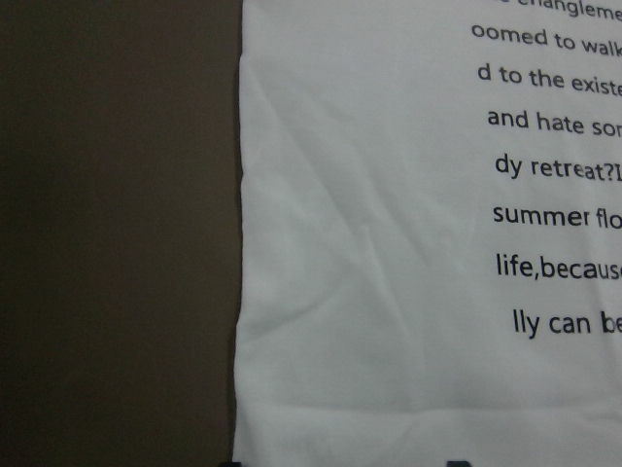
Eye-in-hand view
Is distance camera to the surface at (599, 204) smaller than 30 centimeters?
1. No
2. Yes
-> 2
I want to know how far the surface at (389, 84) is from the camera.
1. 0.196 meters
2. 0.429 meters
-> 1
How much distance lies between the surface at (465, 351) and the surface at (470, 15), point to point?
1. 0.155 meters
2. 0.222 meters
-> 1
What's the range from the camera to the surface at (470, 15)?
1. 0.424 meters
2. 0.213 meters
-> 2
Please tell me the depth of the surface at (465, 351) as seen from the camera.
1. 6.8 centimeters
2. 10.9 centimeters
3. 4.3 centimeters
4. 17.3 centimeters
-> 4
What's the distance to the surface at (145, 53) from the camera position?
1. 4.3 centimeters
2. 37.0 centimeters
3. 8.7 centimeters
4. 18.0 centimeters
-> 4
